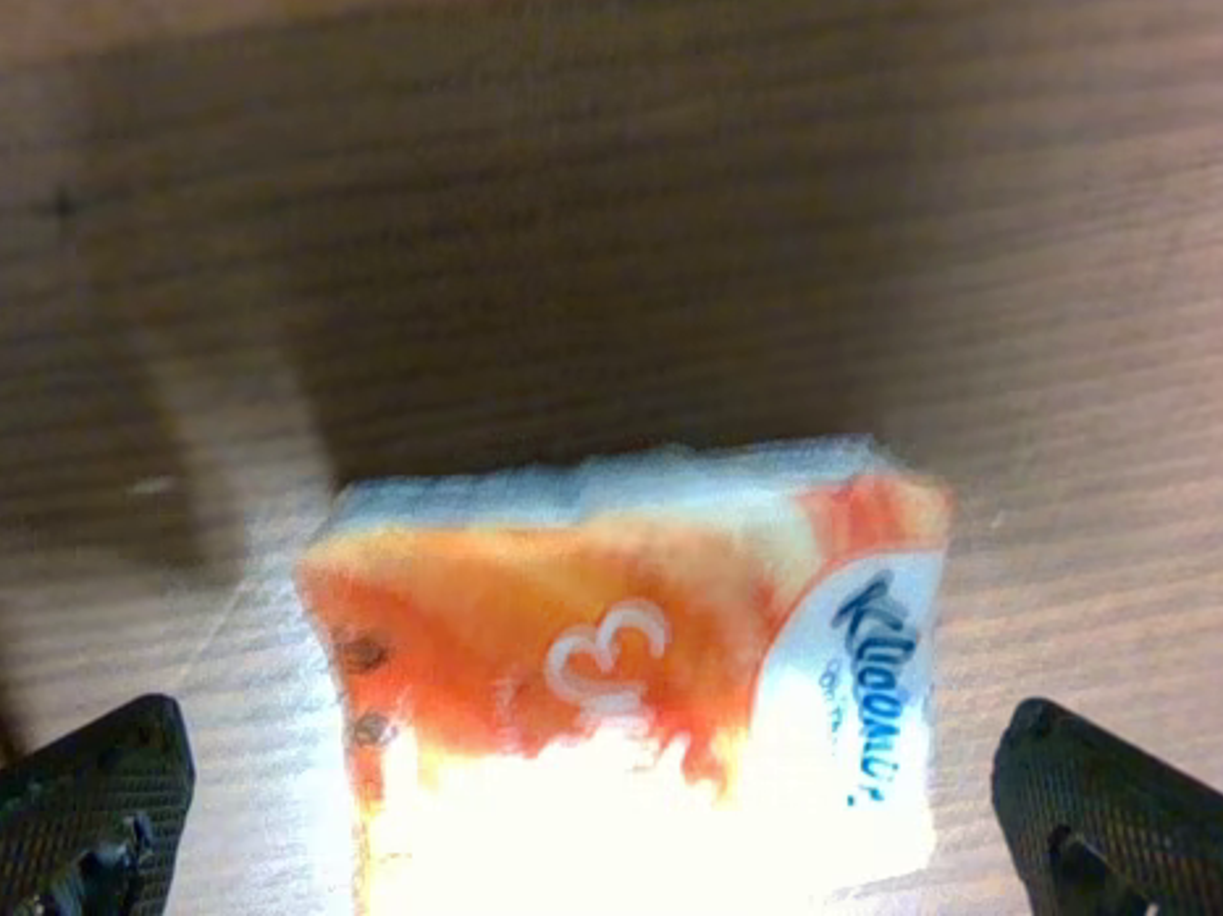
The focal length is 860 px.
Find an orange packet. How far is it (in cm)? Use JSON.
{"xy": [623, 628], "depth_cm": 8.7}
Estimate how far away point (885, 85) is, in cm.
10.6
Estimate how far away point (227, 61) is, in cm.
9.7
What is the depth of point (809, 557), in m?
0.087
